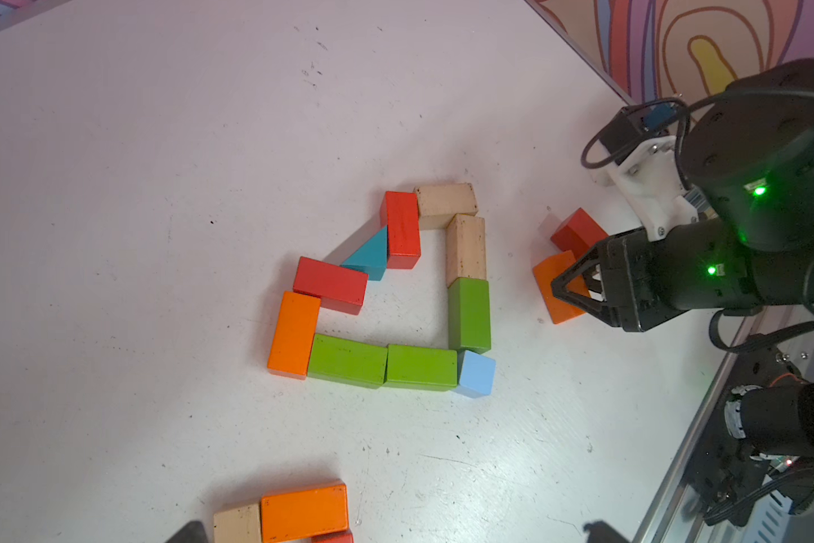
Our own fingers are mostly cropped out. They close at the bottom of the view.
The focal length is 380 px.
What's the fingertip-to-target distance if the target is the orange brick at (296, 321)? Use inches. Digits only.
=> 8.7
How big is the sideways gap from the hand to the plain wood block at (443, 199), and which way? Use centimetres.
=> right by 4.9
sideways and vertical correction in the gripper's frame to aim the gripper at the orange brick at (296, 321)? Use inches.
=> left by 2.9 and down by 1.6
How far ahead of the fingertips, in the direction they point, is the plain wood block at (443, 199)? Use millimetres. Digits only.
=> 306
